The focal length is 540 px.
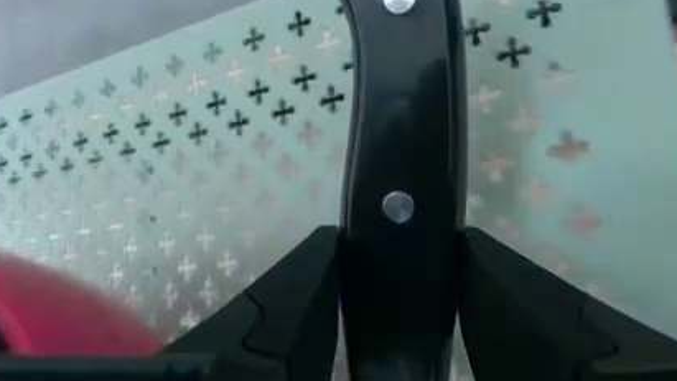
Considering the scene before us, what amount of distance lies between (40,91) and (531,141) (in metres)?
0.191

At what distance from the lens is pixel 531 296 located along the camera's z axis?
0.075 m

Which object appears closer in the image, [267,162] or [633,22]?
[633,22]

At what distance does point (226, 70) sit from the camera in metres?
0.166

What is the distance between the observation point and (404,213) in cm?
9.8

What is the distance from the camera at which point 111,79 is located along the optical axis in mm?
193

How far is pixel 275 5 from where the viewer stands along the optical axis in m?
0.158

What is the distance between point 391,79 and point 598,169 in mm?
53

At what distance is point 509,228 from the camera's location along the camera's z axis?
12.3 cm

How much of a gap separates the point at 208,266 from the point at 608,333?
0.402 feet

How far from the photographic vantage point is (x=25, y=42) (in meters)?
1.901

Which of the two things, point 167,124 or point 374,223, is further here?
point 167,124

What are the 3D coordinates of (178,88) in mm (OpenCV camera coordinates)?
(-52, -34, 176)

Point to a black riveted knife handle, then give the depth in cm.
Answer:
(397, 172), 9.7 cm

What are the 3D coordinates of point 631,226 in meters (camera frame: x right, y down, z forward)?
(0.062, 0.008, 0.111)

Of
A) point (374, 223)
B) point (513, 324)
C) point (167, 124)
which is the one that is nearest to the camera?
point (513, 324)

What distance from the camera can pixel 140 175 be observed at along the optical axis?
7.18 inches

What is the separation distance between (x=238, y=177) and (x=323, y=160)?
30 mm
